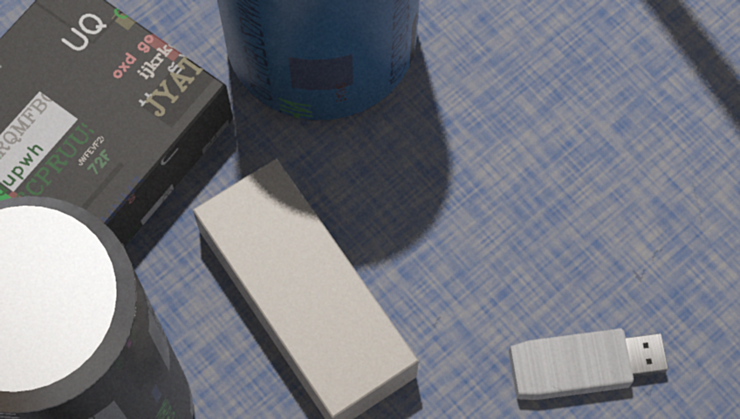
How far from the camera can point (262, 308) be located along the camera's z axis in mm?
462

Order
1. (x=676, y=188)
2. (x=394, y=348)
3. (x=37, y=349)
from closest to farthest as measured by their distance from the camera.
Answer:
(x=37, y=349), (x=394, y=348), (x=676, y=188)

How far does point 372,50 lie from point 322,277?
0.072m

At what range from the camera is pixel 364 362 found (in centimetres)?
45.6

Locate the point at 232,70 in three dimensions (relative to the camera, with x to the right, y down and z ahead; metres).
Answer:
(-0.047, -0.048, 0.514)

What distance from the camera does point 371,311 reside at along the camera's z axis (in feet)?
1.515

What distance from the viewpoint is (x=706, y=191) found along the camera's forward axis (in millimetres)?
499

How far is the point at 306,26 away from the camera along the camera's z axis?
0.437 metres

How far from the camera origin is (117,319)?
34.6cm

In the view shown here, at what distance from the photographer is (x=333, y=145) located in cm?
50.4

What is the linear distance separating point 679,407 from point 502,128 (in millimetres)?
110

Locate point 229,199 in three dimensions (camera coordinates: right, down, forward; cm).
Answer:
(-4.5, -0.3, 47.4)

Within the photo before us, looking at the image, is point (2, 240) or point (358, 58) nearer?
point (2, 240)

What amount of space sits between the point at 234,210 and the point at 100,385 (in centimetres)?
13.2

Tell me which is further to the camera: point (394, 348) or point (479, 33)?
point (479, 33)

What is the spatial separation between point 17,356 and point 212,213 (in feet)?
0.454

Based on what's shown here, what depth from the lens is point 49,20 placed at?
0.487 m

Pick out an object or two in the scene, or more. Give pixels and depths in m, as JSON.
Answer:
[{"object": "block", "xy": [305, 293], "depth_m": 0.464}]
